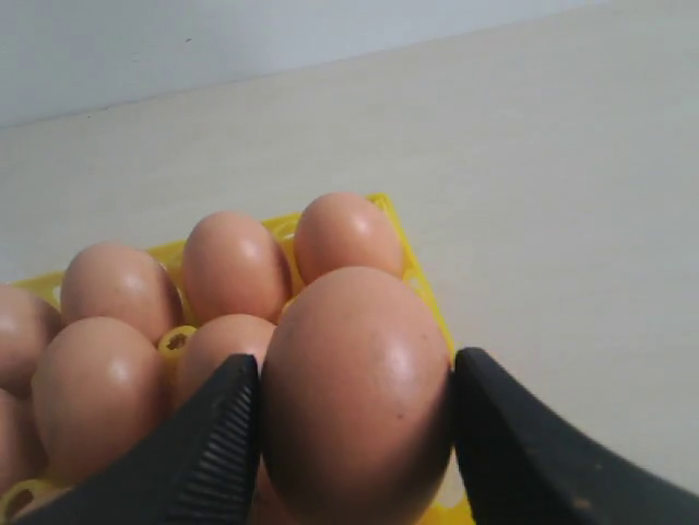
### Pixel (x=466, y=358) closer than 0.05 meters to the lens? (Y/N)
N.

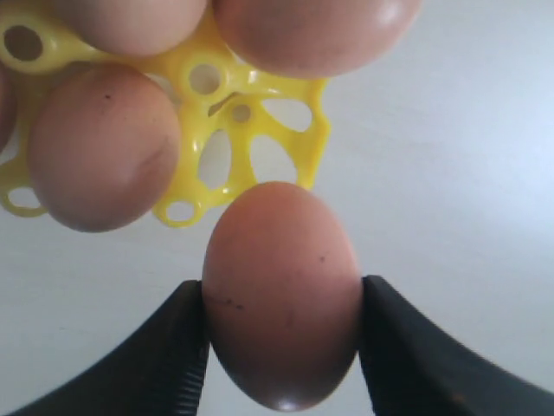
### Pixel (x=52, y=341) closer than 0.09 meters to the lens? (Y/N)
N.

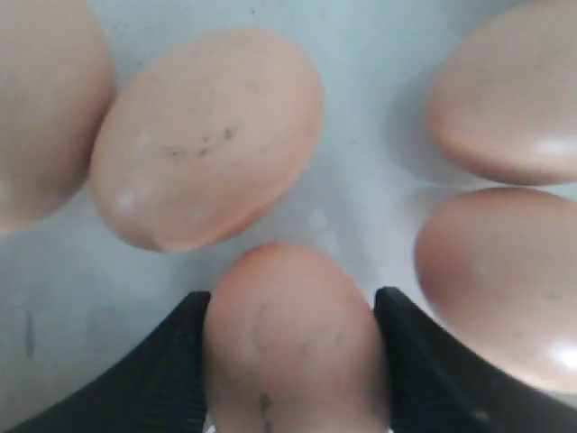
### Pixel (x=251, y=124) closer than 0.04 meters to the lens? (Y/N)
N.

